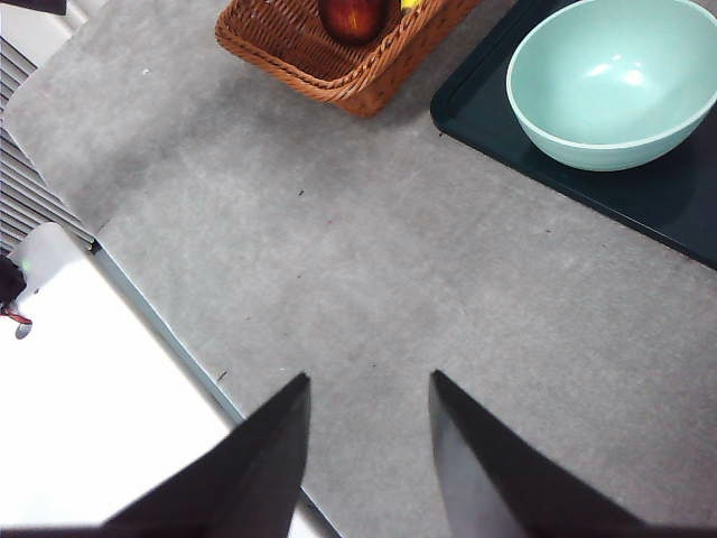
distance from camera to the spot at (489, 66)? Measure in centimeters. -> 40.6 centimeters
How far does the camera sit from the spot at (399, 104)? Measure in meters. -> 0.423 meters
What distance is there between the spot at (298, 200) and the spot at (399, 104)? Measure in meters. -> 0.116 meters
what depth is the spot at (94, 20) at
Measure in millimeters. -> 670 millimeters
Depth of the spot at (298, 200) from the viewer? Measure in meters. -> 0.417 meters
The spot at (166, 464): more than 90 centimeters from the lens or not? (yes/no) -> no
